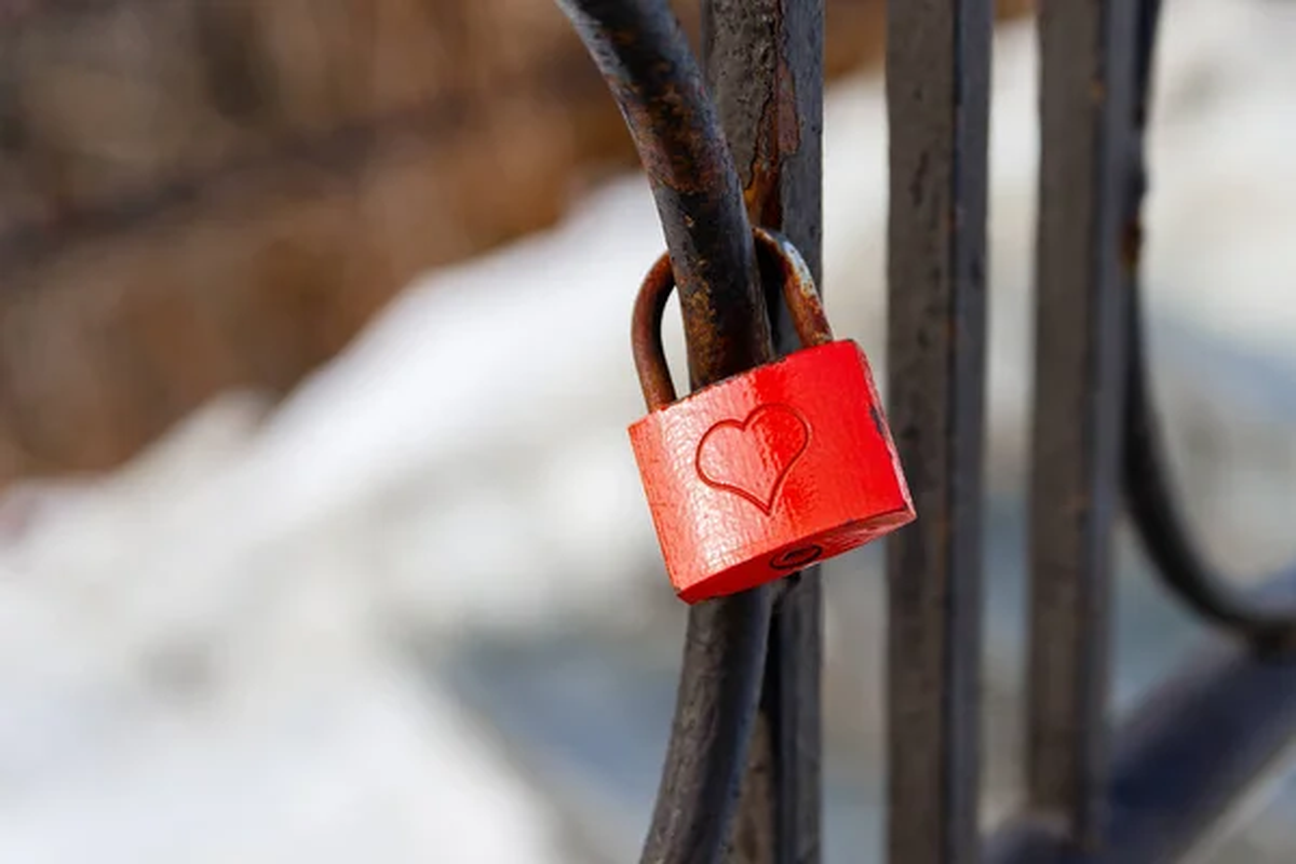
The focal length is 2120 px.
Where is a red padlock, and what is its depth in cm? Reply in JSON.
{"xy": [765, 450], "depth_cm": 33.2}
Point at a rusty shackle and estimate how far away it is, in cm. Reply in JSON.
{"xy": [664, 284], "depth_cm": 34.8}
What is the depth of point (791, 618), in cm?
40.8
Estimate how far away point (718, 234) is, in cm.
32.5
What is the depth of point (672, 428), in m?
0.337
